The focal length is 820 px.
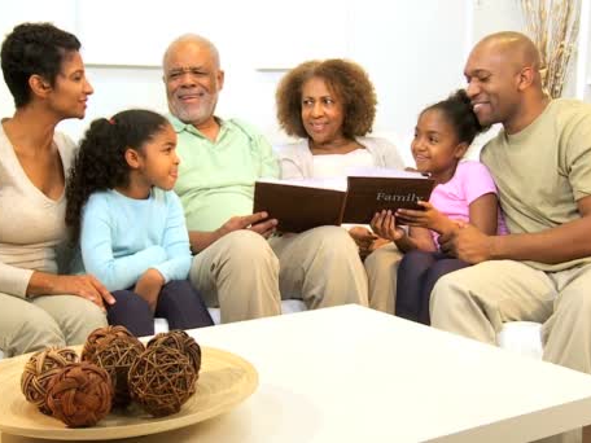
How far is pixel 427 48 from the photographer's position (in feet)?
11.9

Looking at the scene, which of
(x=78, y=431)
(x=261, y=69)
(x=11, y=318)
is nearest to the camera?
(x=78, y=431)

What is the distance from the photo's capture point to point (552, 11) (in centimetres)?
343

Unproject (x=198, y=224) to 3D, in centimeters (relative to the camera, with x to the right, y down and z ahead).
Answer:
(-29, 1, 250)

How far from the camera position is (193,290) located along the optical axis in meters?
2.12

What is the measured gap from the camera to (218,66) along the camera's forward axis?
2.70 metres

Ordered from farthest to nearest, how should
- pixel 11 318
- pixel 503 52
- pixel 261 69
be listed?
1. pixel 261 69
2. pixel 503 52
3. pixel 11 318

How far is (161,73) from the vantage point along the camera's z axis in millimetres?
3012

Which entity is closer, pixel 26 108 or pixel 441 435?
pixel 441 435

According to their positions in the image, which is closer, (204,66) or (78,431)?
(78,431)

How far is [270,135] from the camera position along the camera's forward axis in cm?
321

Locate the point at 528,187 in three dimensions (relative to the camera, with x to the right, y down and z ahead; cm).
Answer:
(62, -9, 220)

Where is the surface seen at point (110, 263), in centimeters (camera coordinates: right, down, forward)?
(-47, 11, 206)

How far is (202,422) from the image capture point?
44.9 inches

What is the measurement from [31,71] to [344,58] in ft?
4.38

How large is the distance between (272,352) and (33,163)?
0.94 meters

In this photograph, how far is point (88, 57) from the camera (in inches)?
114

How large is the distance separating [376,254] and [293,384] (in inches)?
43.9

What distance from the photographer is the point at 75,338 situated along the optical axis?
1.86 meters

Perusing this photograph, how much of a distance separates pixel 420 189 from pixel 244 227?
1.62ft

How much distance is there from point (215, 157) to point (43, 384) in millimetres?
1611

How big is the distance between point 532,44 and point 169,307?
1.22 metres

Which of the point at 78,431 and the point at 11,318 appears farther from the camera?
the point at 11,318
